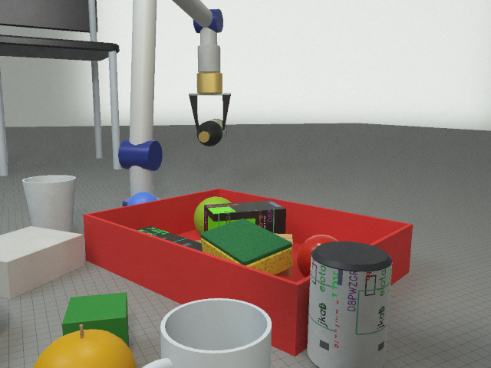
How far away does the bottle near [211, 132] sit from the point where this was shot?
Answer: I'd estimate 127.1 cm.
How far away does the box near [37, 258] sit from the point where this was shot?
Answer: I'd estimate 58.0 cm.
How far away does the can near [348, 305] sit from the point where this was shot?
Answer: I'd estimate 37.9 cm.
How far away does the cup near [51, 201] sit from the point where this was shot?
Answer: I'd estimate 74.9 cm.
How far away does the point at [56, 277] sit from the point where this was shot?
Answer: I'd estimate 61.3 cm.
